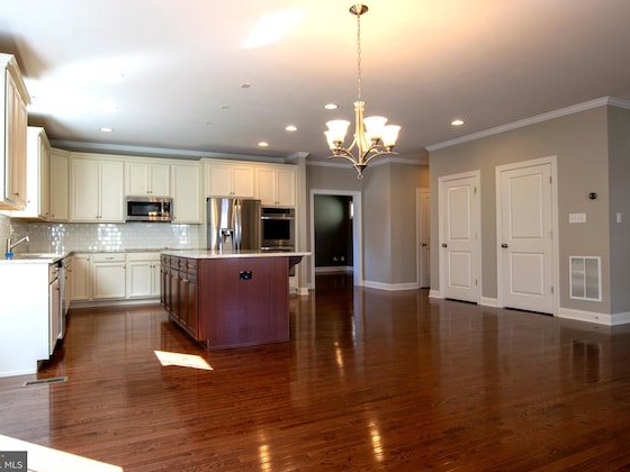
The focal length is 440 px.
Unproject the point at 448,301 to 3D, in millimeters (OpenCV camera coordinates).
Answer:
(2107, 1041, 6960)

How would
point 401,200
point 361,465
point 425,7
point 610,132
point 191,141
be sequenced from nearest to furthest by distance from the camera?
1. point 361,465
2. point 425,7
3. point 610,132
4. point 191,141
5. point 401,200

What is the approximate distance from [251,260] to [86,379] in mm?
1685

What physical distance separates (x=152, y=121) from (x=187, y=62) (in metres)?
2.16

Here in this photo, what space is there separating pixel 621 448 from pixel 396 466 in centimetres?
111

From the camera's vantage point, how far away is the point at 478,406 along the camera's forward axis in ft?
8.71

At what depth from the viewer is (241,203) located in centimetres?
733

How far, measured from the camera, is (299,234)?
26.4 feet

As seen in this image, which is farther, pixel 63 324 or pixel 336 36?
pixel 63 324

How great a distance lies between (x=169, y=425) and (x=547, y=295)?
506 cm

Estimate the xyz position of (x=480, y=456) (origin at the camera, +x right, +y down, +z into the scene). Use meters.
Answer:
(0.77, 1.02, 2.04)

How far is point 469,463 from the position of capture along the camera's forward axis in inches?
77.7

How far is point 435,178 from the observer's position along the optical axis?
7454mm

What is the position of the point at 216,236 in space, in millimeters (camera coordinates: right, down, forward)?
(-1616, 9, 7179)

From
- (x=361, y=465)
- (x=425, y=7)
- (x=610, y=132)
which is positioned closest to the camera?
(x=361, y=465)

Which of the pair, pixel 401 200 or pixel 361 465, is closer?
pixel 361 465

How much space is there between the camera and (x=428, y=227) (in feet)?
29.4

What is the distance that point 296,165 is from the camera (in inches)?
317

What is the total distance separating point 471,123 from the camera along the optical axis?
598 cm

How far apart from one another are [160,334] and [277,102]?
2.88 metres

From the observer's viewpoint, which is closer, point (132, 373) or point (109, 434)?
point (109, 434)

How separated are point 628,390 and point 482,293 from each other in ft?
12.2

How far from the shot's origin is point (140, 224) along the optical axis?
7252 mm
